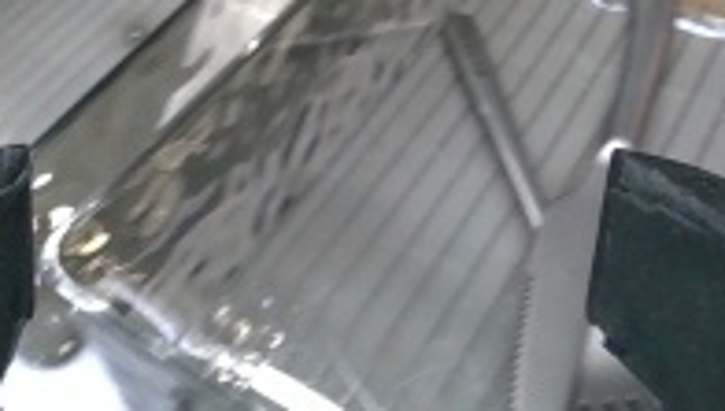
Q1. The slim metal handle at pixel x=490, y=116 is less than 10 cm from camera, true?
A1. Nope.

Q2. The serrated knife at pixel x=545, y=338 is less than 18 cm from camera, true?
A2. Nope.

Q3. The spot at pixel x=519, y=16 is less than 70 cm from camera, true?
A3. Yep.

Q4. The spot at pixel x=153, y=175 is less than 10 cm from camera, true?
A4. Nope.

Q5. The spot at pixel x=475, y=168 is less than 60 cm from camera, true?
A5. Yep.

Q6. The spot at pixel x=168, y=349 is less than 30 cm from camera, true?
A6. Yep.

